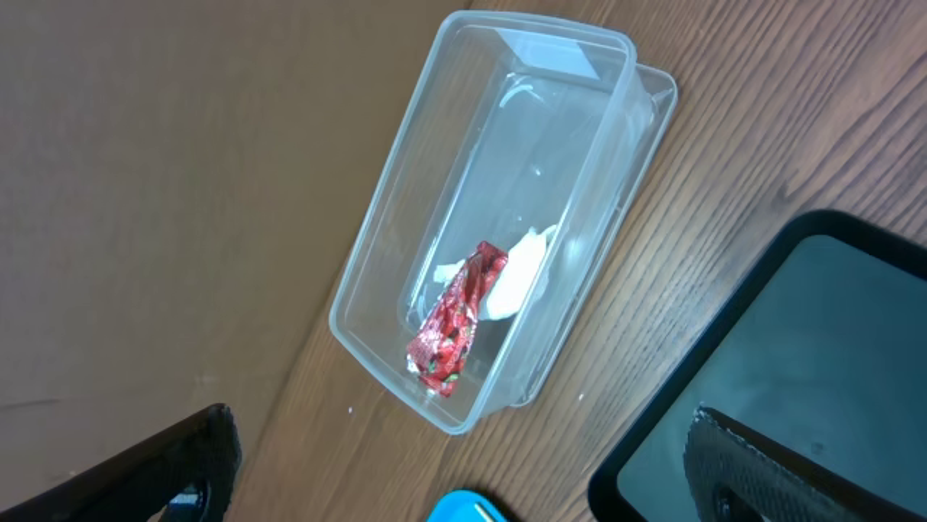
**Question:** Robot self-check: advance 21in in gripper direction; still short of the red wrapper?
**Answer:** no

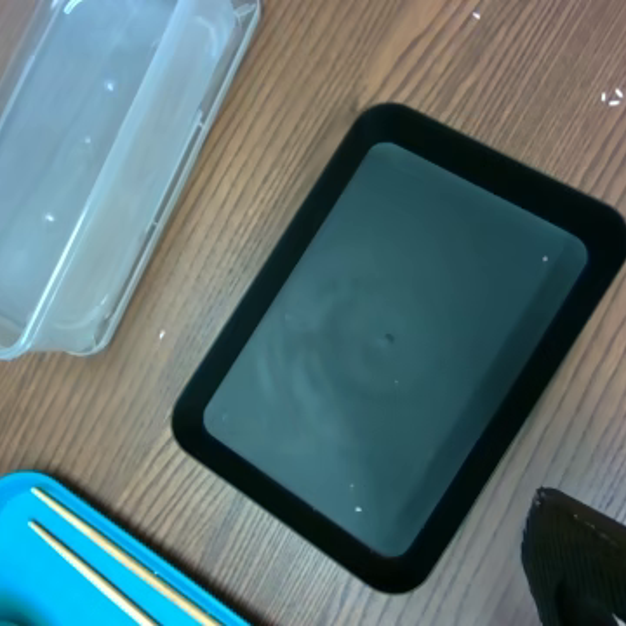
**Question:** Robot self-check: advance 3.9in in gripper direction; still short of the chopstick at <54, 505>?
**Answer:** yes

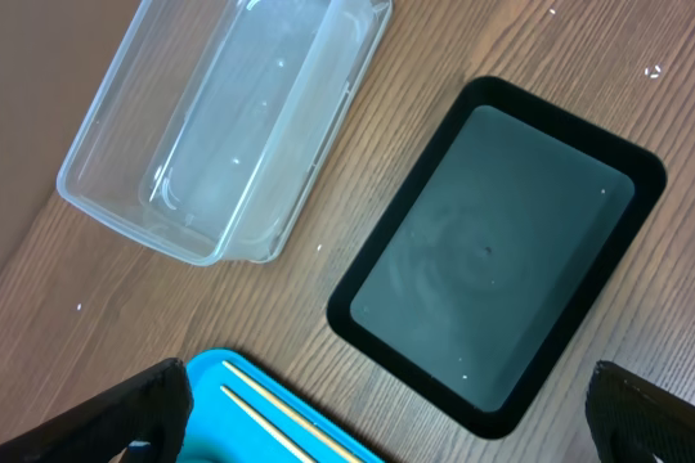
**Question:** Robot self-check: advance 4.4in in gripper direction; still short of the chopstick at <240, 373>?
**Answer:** yes

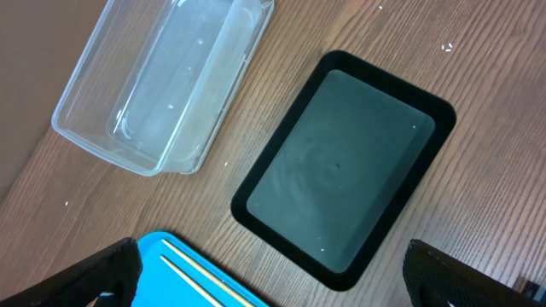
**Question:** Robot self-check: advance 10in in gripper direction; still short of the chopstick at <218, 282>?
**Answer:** no

